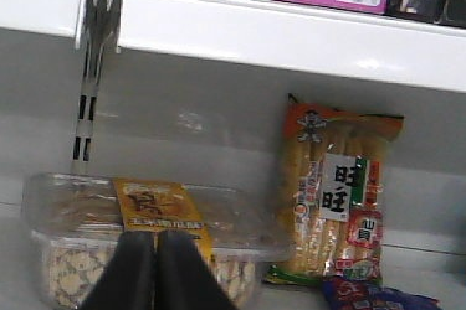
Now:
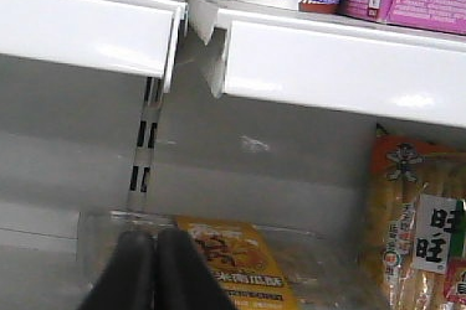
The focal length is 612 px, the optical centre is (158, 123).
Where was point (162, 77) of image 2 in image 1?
[73, 38]
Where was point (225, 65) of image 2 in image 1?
[119, 24]
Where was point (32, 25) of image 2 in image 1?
out of view
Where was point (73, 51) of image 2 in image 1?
[1, 17]
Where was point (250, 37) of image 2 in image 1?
[137, 3]
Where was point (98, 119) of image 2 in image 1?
[41, 95]
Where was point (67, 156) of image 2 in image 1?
[14, 129]
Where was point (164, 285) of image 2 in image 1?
on the gripper
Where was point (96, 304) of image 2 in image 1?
on the gripper
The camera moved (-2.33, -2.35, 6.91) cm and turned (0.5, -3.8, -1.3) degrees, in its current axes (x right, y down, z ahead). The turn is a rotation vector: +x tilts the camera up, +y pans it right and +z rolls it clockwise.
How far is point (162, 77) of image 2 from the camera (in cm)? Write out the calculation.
Same point in image 1: (73, 38)
Lens distortion: small
Without the rotation = (73, 38) rotated by (-0.5, 3.8, 1.3) degrees = (116, 43)
Shift in x = 116 - 162 = -46 px
Pixels from centre = 116 - 158 = -42 px
Depth = (focal length * move right - pixels from centre * move ahead) / shift = (612 * (-2.33) - (-42) * 6.91) / (-46) = (-1425.96 - (-290.22)) / (-46) = -1135.74 / (-46) = 24.7 cm
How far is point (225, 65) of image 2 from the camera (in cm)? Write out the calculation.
Same point in image 1: (119, 24)
Lens distortion: small
Without the rotation = (119, 24) rotated by (-0.5, 3.8, 1.3) degrees = (162, 29)
Shift in x = 162 - 225 = -63 px
Pixels from centre = 162 - 158 = 4 px
Depth = (focal length * move right - pixels from centre * move ahead) / shift = (612 * (-2.33) - 4 * 6.91) / (-63) = (-1425.96 - 27.64) / (-63) = -1453.6 / (-63) = 23.1 cm
